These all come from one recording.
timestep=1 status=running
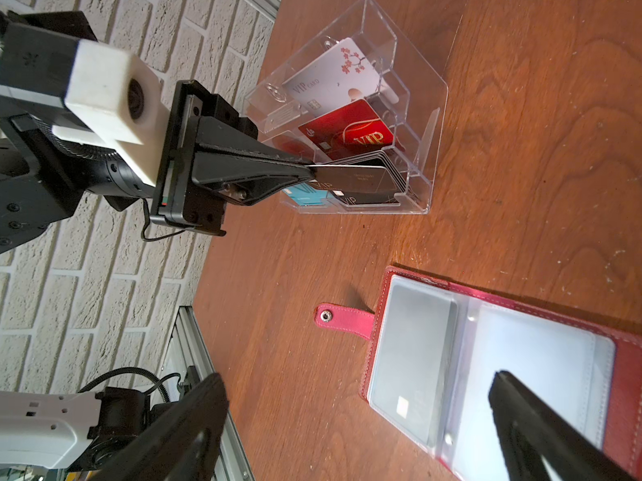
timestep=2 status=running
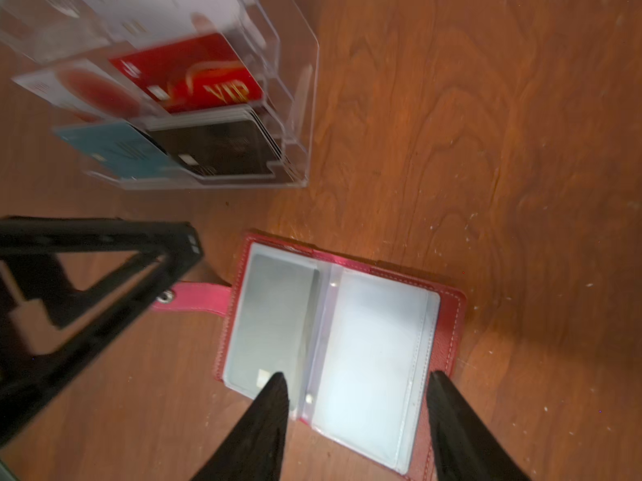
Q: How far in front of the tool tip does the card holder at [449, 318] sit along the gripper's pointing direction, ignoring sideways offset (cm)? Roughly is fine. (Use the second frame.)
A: 5
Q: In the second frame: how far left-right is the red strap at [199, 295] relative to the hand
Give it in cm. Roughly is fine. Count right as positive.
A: -12
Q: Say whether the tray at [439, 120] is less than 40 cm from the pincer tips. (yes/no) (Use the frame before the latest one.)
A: Yes.
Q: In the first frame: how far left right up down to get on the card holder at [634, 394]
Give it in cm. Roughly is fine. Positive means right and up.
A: (+12, -2)
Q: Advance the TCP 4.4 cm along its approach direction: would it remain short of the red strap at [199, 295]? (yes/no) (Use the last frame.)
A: Yes.
